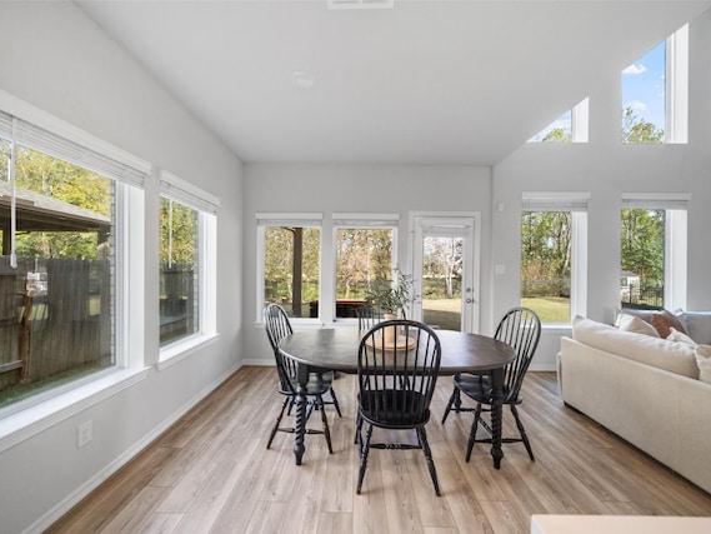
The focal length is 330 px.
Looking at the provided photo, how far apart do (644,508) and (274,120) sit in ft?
12.5

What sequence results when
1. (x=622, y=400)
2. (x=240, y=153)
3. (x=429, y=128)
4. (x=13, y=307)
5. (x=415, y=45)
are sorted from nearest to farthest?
(x=13, y=307)
(x=415, y=45)
(x=622, y=400)
(x=429, y=128)
(x=240, y=153)

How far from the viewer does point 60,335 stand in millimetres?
1898

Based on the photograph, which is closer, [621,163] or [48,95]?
[48,95]

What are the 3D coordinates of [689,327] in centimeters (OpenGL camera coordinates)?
(374, -67, -377)

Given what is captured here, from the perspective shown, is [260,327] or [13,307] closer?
[13,307]

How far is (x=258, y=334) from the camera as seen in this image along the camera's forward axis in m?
4.43

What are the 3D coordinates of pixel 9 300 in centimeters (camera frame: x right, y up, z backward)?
(-167, -16, -158)

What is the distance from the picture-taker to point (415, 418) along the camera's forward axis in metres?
1.95

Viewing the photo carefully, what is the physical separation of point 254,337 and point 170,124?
274cm

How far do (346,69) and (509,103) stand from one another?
54.7 inches

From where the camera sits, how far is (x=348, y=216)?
442cm

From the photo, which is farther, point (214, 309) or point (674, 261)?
point (674, 261)

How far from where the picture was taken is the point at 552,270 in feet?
14.8

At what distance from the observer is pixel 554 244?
14.8 feet

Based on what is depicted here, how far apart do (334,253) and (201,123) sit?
84.3 inches

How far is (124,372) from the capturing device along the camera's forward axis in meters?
2.28

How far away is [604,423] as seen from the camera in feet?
8.86

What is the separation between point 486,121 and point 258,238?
10.0ft

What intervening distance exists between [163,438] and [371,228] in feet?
10.4

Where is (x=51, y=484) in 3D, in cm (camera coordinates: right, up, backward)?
(-152, -109, -164)

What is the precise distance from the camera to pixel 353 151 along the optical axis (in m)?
3.96

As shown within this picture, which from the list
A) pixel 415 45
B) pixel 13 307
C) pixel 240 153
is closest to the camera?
pixel 13 307
